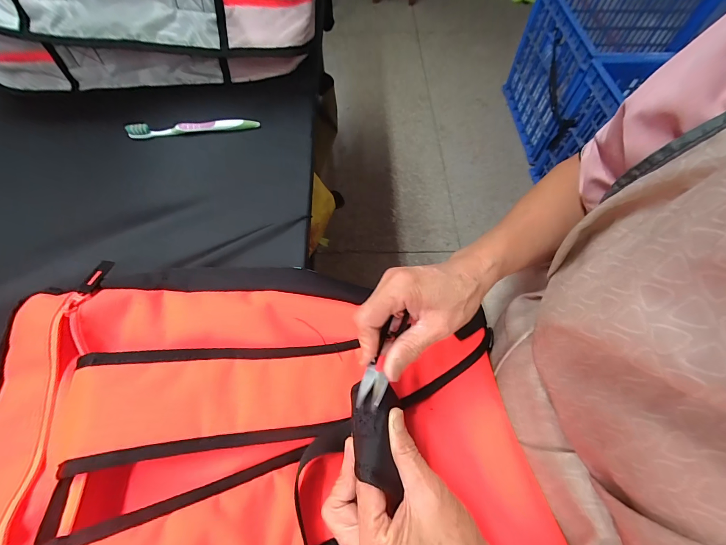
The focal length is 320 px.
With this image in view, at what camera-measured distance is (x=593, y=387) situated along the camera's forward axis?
0.21m

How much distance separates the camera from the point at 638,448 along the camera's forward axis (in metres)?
0.18

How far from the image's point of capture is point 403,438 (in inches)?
9.64

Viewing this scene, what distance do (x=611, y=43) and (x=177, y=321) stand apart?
90.09 inches

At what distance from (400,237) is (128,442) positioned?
1167 mm

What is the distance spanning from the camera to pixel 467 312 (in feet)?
0.87

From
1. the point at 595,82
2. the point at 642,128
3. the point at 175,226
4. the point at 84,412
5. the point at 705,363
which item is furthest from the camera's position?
the point at 595,82

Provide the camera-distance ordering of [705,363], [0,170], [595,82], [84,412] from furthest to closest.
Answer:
[595,82], [0,170], [84,412], [705,363]

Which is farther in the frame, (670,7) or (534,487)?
(670,7)

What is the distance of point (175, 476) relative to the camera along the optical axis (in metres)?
0.25

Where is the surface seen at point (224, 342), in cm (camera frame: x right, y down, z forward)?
(-12.8, 6.4, 29.8)

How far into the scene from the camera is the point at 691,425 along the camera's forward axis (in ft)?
0.52

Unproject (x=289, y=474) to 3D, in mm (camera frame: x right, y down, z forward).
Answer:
(-61, 167, 267)

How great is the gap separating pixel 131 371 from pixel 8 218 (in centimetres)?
35.7

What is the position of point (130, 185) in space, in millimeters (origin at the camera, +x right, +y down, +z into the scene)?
(-317, -119, 440)

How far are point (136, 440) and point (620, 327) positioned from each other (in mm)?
321

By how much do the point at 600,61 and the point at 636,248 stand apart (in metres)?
1.35

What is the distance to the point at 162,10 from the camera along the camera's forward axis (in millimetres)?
429

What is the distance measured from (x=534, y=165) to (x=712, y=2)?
1258 mm

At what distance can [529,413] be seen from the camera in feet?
0.97

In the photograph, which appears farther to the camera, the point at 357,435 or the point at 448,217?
the point at 448,217

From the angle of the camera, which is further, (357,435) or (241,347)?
(241,347)

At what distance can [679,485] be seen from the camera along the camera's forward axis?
6.16 inches
